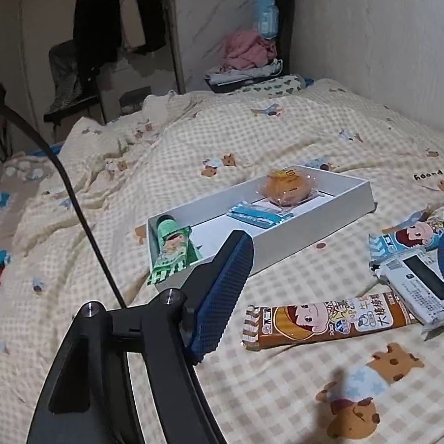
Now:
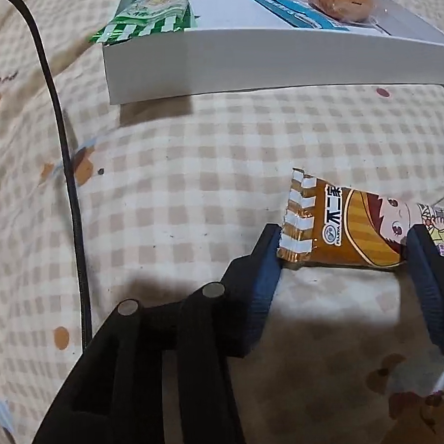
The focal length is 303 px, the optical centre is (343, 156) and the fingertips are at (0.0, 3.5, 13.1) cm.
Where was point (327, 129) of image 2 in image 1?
[282, 284]
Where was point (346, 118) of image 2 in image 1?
[294, 273]
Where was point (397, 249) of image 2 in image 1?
[308, 328]
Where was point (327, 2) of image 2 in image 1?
[276, 197]
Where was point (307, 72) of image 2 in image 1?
[271, 256]
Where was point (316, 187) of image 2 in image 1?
[260, 311]
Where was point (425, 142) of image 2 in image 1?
[348, 263]
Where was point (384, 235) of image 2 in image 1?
[299, 323]
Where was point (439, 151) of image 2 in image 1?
[362, 262]
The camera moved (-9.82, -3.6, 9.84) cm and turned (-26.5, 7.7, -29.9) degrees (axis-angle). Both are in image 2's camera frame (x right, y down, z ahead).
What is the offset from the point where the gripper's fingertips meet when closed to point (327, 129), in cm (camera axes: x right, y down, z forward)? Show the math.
Match in image 1: (282, 284)
Lens distortion: too large to triangulate
Depth ≈ 15.5 cm
Right of the camera = (x - centre x) × depth / focal length = (327 - 343) × 15.5 / 303 = -0.8 cm
Down from the camera = (y - centre y) × depth / focal length = (129 - 156) × 15.5 / 303 = -1.4 cm
From the fingertips = (right, down, depth) - fingertips = (-0.8, -1.4, 15.5) - (0.0, 3.5, 13.1) = (-0.8, -4.9, 2.4) cm
Is that point where the fingertips would close? no
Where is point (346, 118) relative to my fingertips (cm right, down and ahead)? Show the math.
Match in image 1: (294, 273)
Lens distortion: too large to triangulate
Depth ≈ 16.9 cm
Right of the camera = (x - centre x) × depth / focal length = (346 - 343) × 16.9 / 303 = 0.2 cm
Down from the camera = (y - centre y) × depth / focal length = (118 - 156) × 16.9 / 303 = -2.1 cm
From the fingertips = (right, down, depth) - fingertips = (0.2, -2.1, 16.9) - (0.0, 3.5, 13.1) = (0.2, -5.6, 3.8) cm
Is that point where the fingertips would close? no
